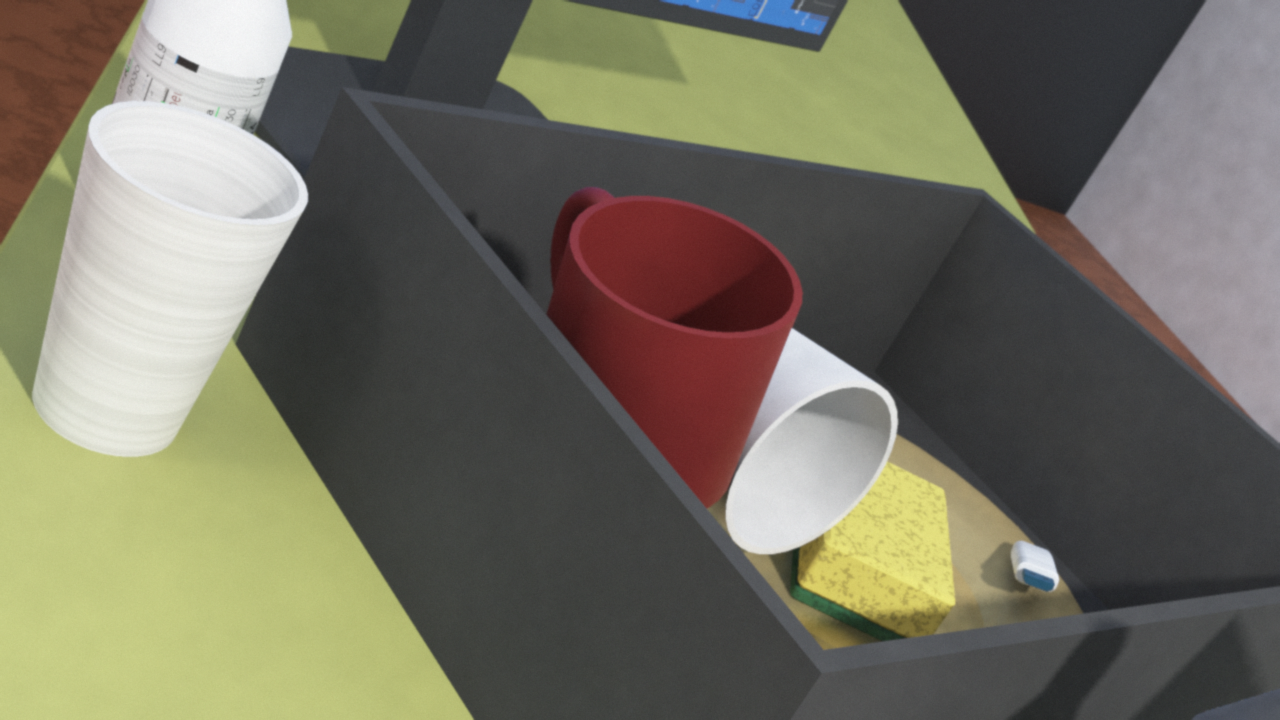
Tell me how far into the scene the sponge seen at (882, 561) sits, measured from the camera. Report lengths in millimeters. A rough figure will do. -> 687 millimetres
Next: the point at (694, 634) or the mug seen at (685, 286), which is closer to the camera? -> the point at (694, 634)
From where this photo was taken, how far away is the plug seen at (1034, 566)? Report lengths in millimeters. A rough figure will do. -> 759 millimetres
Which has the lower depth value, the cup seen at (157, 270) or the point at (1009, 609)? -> the cup seen at (157, 270)
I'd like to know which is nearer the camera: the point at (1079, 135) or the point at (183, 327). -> the point at (183, 327)
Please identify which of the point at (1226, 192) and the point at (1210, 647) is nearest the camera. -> the point at (1210, 647)
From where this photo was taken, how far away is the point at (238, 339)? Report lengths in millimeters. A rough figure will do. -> 675 millimetres
